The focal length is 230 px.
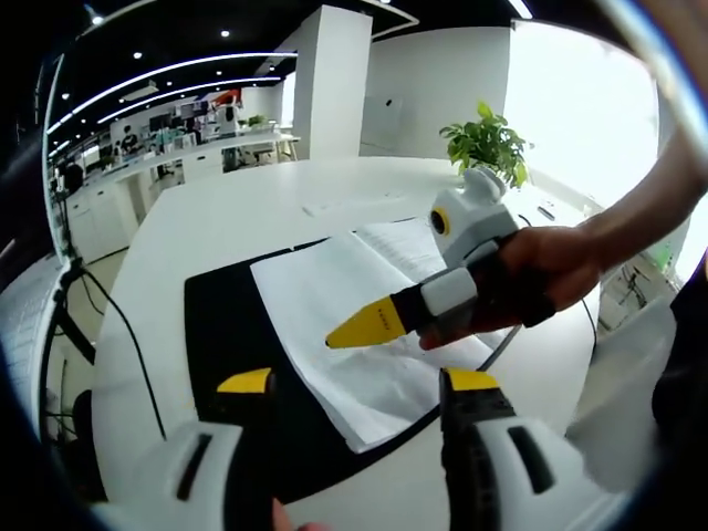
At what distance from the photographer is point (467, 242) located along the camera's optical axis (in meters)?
0.17

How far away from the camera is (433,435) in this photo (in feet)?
0.52

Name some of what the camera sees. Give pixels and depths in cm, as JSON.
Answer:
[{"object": "potted plant", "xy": [487, 143], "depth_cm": 69.1}]

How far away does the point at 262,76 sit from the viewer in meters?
4.66

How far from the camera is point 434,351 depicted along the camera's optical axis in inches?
8.94

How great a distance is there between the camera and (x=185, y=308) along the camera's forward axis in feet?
0.81

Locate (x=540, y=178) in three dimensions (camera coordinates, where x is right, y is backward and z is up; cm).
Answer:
(186.9, -171.0, 89.1)

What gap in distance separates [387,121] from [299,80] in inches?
55.29

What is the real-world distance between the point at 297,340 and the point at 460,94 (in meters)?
3.04

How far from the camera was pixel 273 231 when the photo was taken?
0.42 metres

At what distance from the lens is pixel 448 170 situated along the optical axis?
1.09 metres

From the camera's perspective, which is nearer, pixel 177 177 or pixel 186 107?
pixel 186 107

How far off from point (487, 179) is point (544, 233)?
66mm

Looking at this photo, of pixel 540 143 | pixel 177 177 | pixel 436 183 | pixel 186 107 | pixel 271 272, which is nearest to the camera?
pixel 271 272

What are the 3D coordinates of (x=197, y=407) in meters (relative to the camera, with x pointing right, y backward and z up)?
(-0.151, -0.151, -0.134)

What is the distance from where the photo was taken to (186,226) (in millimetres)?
430

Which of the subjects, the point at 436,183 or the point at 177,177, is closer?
the point at 436,183

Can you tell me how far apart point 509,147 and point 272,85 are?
7.26 metres
